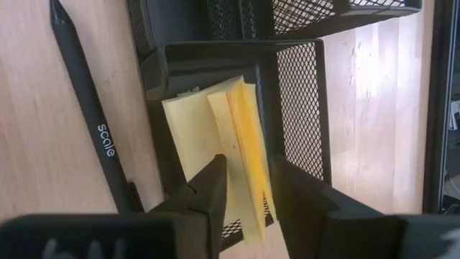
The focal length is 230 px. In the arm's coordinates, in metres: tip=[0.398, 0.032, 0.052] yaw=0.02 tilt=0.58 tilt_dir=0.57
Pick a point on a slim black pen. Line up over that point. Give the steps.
Slim black pen: at (65, 31)
Going straight down, the gripper lands at: (252, 168)
Gap right in the image ~ -0.077 m
Gap up in the image ~ 0.066 m
Image right, in the arm's axes = (cos(yaw), sin(yaw)) = (cos(0.02), sin(0.02)) = (1.000, 0.020)
Image up, in the arm's axes = (-sin(yaw), cos(yaw)) = (-0.020, 1.000)
Move = gap right * image right + gap up * image up = -0.077 * (1.000, 0.020) + 0.066 * (-0.020, 1.000) = (-0.078, 0.064) m
Goal = tip + move = (0.398, 0.032) + (-0.078, 0.064) = (0.320, 0.096) m
Distance to move = sqrt((-0.078)**2 + 0.064**2) = 0.101 m
Lined up to begin with (within 0.02 m)? 0.101 >= 0.02, so no
